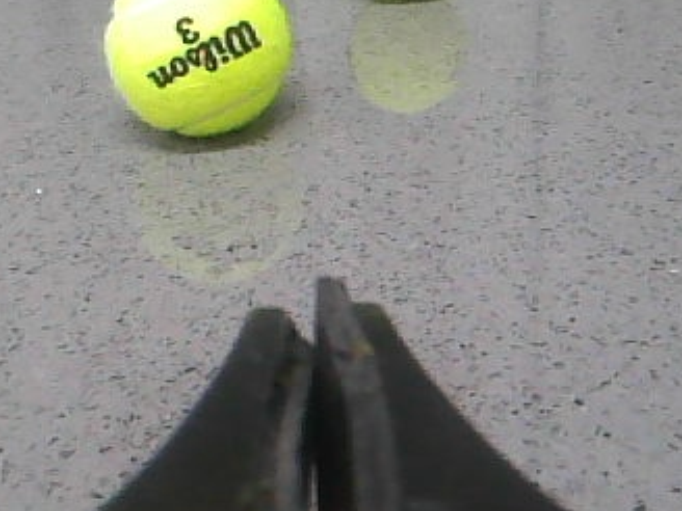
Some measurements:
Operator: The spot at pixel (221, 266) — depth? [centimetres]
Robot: 29.5 cm
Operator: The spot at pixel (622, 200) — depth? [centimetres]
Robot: 31.1 cm
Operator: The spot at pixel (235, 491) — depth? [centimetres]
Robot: 8.0 cm
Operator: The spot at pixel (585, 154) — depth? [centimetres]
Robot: 34.1 cm
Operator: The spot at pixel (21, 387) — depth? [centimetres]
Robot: 25.2 cm
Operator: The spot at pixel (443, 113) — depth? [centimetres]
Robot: 38.0 cm
